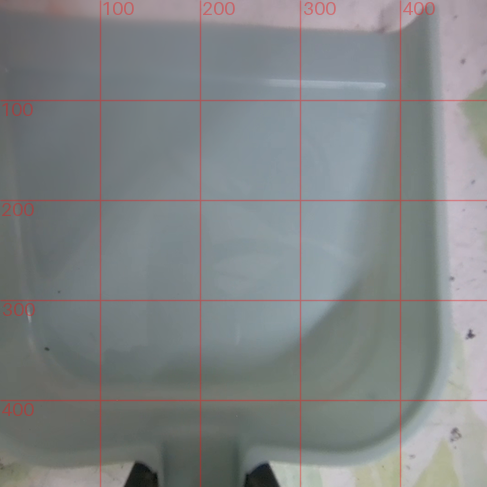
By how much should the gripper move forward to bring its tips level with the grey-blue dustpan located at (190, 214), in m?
0.04 metres.
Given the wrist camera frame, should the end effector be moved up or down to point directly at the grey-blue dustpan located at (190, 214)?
Up.
